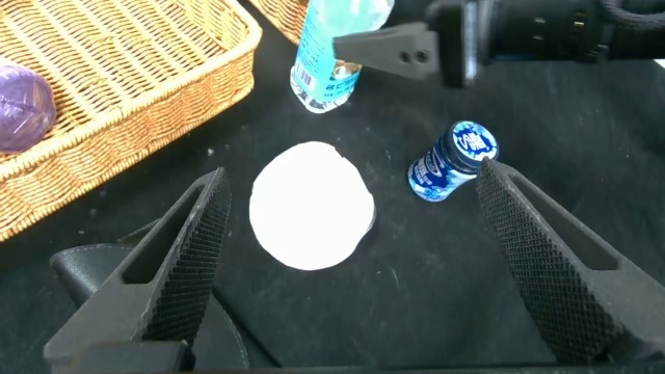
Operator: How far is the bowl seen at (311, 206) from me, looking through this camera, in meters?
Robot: 0.278
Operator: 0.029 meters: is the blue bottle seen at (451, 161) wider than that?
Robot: yep
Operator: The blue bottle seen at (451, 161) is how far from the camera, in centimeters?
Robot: 28.5
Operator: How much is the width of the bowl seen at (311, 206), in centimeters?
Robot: 10.3
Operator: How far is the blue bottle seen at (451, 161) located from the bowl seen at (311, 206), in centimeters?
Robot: 12.5
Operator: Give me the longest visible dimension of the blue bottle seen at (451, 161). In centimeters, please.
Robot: 8.8
